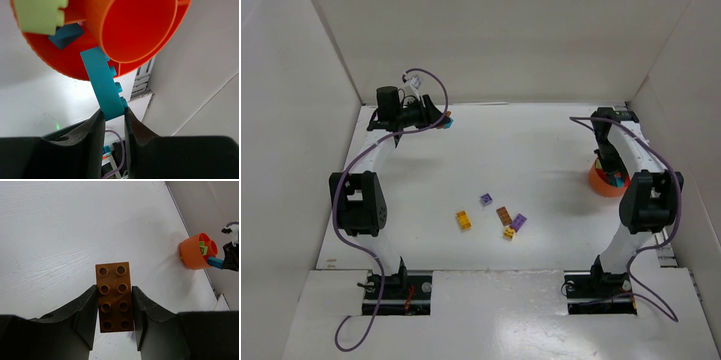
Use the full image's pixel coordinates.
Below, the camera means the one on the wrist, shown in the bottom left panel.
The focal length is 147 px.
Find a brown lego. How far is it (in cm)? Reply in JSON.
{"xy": [113, 296], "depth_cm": 14.1}
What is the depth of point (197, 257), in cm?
57.4
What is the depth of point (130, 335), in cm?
39.5
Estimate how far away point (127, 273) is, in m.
0.141
